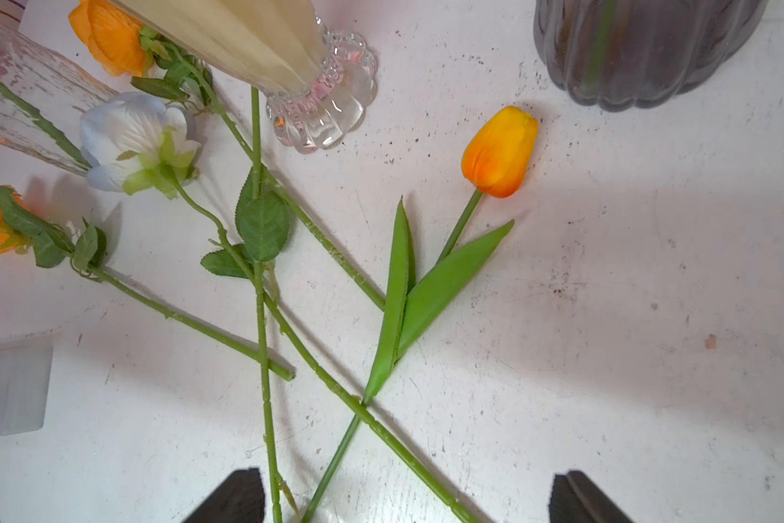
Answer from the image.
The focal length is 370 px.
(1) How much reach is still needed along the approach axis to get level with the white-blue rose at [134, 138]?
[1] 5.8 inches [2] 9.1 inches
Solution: [2]
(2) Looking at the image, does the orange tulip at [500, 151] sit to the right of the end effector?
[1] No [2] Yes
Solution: [2]
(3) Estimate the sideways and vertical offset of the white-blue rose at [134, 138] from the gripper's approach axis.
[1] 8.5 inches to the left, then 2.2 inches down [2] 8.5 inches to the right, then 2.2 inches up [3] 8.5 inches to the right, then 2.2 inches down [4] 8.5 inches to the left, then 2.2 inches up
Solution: [4]
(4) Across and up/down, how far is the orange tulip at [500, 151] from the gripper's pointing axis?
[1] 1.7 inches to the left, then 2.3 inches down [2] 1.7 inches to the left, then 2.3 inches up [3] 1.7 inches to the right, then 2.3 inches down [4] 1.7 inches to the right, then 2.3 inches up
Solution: [4]
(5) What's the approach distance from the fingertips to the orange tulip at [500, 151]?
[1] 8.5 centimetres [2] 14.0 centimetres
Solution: [2]
